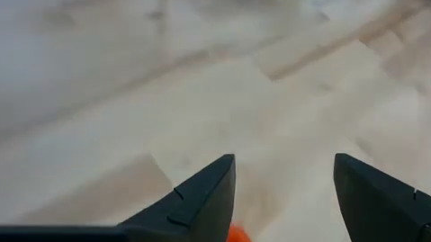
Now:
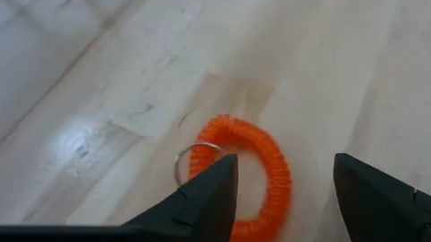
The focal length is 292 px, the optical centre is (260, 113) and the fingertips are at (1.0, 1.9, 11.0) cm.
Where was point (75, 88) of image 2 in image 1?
[134, 106]
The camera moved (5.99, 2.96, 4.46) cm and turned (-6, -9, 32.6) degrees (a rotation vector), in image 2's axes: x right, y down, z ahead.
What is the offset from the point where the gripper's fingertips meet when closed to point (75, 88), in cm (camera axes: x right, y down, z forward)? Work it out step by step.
In image 1: (134, 106)
Lens distortion: small
Without the rotation = (134, 106) rotated by (6, 9, -32.6) degrees = (190, 131)
Disparity in x = 190 - 75 = 115 px
Pixels from centre = 190 - 260 = -70 px
Depth = (focal length * move right - pixels from centre * move ahead) / disparity = (292 * 5.99 - (-70) * 4.46) / 115 = (1749.08 - (-312.2)) / 115 = 2061.28 / 115 = 17.9 cm
Right of the camera: about -11.5 cm
Down from the camera: about -1.5 cm
From the fingertips = (right, down, depth) - fingertips = (-11.5, -1.5, 17.9) - (1.0, 1.9, 11.0) = (-12.5, -3.4, 6.9) cm
Between the fingers? no
